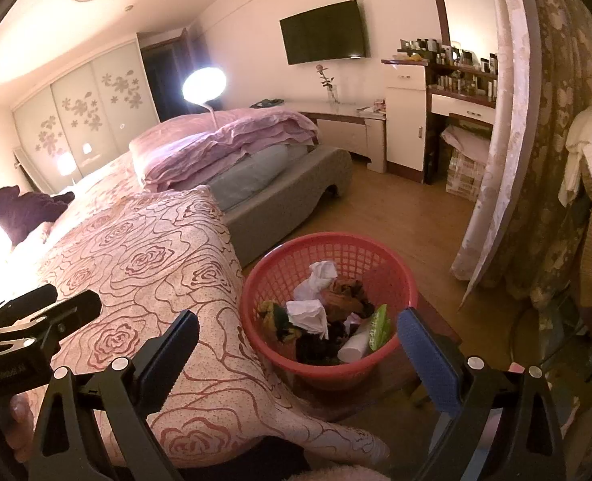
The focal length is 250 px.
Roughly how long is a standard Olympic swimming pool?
50 metres
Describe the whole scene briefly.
A bed with a flower-patterned cover fills the left side, with a glowing lamp and pinkish bedding further back. A reddish plastic basket holding crumpled white pieces and other mixed items sits in the middle, with black gripper jaws in the foreground. A television hangs on the far wall, and curtains hang on the right.
distance camera the point located at x=284, y=189
[millimetres]
The point located at x=284, y=189 sits about 1114mm away.
Estimate how far the point located at x=284, y=189 lies from the curtain located at x=502, y=161 in the physical scene. [millimetres]
About 885mm.
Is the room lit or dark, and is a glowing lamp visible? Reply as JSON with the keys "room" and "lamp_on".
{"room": "lit", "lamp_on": true}
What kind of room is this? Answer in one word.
Bedroom
the green packet located at x=379, y=323 or point x=117, y=79 nearer to camera
That's the green packet located at x=379, y=323.
